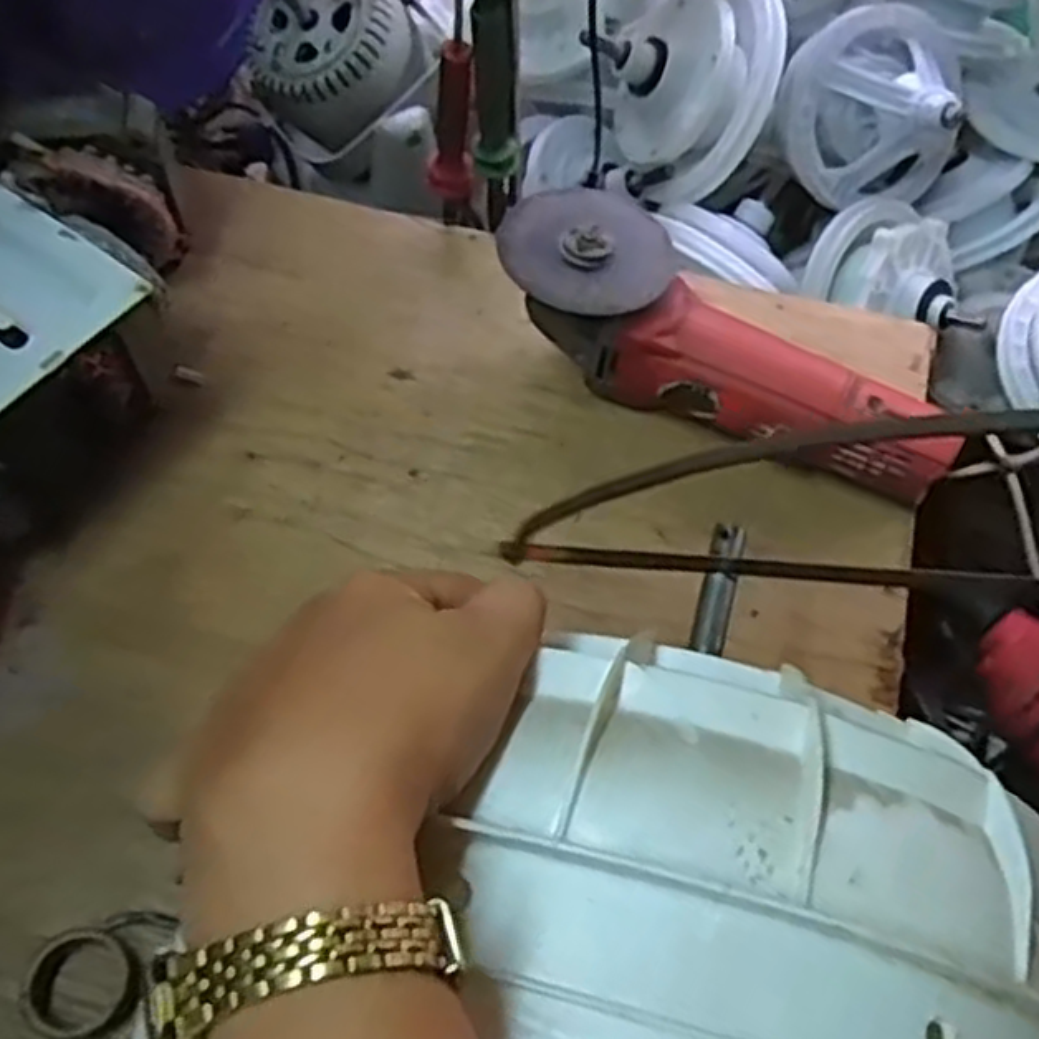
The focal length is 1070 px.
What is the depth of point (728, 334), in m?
0.582
